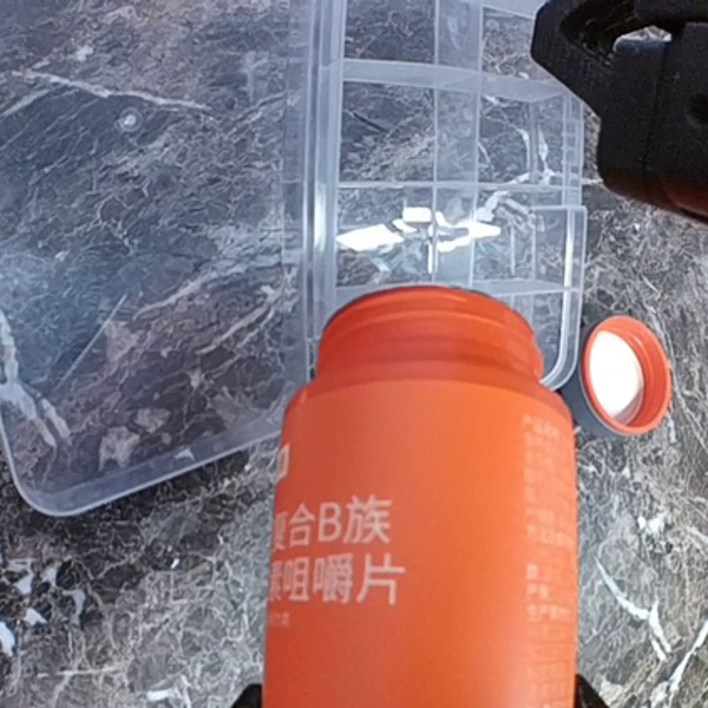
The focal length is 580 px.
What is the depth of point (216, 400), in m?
0.183
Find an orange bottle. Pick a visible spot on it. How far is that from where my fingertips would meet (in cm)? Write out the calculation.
Where the fingertips would meet: at (416, 707), depth ~ 9.2 cm
Orange bottle: at (425, 571), depth ~ 6.8 cm
Ahead = object depth - fingertip depth = 6.8 - 9.2 = -2.4 cm
Right of the fingertips ~ 0.0 cm
Down from the fingertips ~ -3.4 cm
Total distance = sqrt(ahead**2 + right**2 + down**2) = sqrt((-2.4)**2 + 0.0**2 + (-3.4)**2) = 4.2 cm
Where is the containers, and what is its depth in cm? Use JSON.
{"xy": [451, 201], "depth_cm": 22.8}
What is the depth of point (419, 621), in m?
0.066
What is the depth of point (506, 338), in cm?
9.1
